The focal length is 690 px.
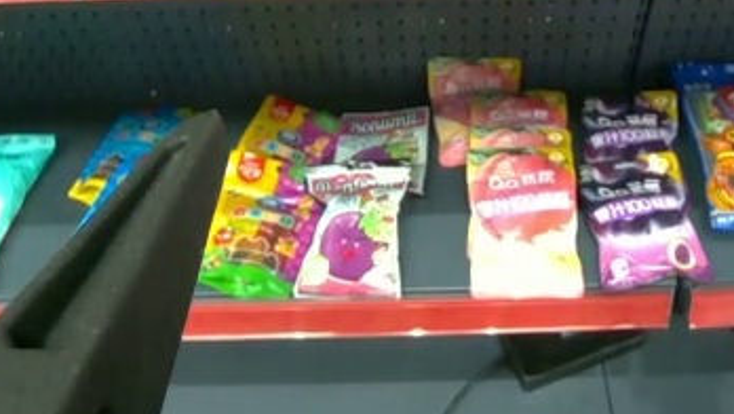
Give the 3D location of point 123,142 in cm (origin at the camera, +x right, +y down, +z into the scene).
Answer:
(-28.3, -7.7, 84.2)

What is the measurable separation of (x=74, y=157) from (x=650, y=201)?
0.680 meters

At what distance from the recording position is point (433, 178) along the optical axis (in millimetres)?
786

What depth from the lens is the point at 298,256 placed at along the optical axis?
730 mm

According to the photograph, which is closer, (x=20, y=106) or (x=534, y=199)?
(x=534, y=199)

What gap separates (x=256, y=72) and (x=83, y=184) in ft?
0.778

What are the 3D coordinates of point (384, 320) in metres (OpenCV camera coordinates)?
(0.019, 0.113, 0.708)

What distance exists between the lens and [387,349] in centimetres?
107.7

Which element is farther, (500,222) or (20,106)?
(20,106)

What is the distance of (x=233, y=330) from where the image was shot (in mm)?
732

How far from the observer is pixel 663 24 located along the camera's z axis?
0.770 m

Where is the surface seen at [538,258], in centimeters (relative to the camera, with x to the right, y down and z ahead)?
(17.3, 5.2, 68.6)

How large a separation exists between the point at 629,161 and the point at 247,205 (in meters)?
0.425

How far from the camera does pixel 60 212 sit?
843mm

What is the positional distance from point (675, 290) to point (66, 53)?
755 millimetres

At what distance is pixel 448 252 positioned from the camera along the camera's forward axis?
0.724 metres

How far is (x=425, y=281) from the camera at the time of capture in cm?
70.4

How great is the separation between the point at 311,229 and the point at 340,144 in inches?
4.35

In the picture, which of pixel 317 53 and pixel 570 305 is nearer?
pixel 570 305

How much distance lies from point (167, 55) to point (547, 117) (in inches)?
18.31

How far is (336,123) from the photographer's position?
32.90 inches
